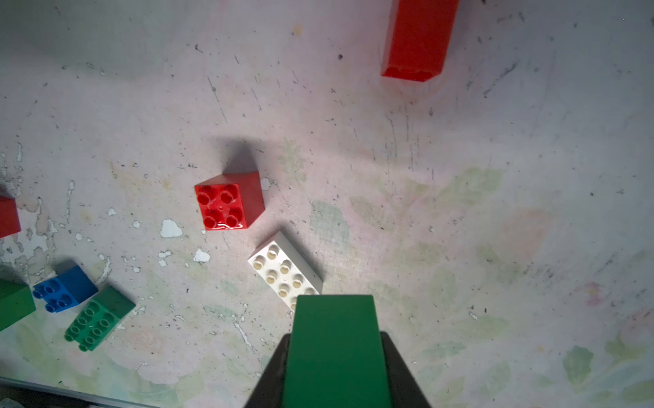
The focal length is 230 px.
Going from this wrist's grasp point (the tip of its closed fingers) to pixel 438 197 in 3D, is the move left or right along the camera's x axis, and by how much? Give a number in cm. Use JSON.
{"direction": "right", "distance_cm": 8.8}

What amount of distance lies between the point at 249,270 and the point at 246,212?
0.267 ft

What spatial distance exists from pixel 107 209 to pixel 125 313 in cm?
10.1

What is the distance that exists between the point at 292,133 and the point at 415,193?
10.9 cm

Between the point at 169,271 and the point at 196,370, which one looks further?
the point at 196,370

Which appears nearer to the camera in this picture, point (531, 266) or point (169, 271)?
point (531, 266)

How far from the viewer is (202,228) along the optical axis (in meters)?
0.21

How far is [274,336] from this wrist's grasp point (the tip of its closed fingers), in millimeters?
180

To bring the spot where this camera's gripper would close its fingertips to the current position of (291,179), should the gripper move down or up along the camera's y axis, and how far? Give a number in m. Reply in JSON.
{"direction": "up", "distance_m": 0.075}

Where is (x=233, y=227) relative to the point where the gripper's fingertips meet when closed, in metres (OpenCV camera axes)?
(-0.069, -0.039, 0.068)

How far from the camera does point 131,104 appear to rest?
18.1cm

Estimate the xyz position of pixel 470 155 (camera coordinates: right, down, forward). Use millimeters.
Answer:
(108, -40, 178)

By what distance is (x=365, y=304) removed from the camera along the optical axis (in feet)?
0.27

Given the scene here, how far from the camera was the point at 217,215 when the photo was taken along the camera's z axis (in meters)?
0.16

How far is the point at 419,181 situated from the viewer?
0.611ft

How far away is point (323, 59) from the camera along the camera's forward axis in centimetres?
16.3

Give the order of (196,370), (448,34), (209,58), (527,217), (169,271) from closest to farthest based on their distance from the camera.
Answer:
(448,34) < (209,58) < (527,217) < (169,271) < (196,370)

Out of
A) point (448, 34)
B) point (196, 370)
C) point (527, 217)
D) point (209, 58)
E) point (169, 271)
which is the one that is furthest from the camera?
point (196, 370)

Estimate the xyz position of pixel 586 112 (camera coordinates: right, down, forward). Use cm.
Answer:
(18.2, -6.6, 16.4)

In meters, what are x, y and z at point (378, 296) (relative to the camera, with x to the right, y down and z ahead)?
(0.046, 0.078, 0.224)

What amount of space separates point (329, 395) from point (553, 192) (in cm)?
22.2

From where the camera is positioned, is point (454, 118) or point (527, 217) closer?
point (454, 118)

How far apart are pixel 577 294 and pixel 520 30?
0.714 ft

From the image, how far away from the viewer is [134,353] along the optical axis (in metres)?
0.27

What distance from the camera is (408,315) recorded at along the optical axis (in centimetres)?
22.8

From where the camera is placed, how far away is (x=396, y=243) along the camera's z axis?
8.05 inches

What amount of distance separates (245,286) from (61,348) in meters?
0.25
